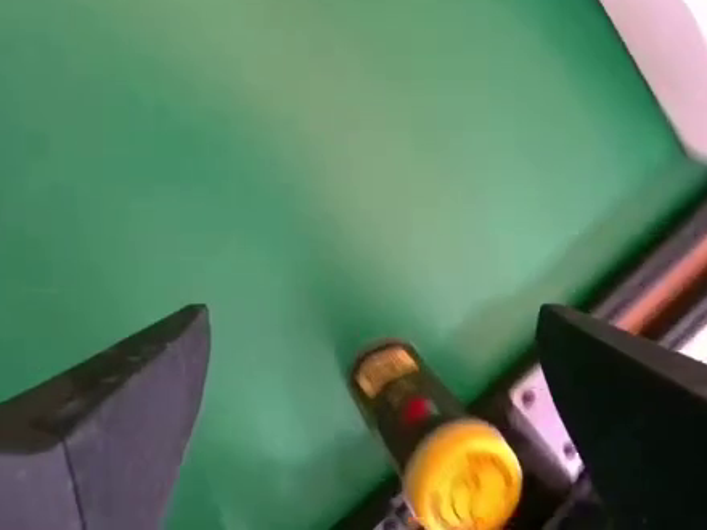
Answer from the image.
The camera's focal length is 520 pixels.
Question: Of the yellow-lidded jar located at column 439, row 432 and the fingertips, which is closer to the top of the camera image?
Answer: The fingertips are nearer the top of the camera image than the yellow-lidded jar located at column 439, row 432.

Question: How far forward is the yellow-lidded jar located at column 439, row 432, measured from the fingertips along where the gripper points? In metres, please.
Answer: 0.09 m along the approach axis.

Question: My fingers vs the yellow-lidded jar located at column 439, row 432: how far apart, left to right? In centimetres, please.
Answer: Roughly 4 cm right.

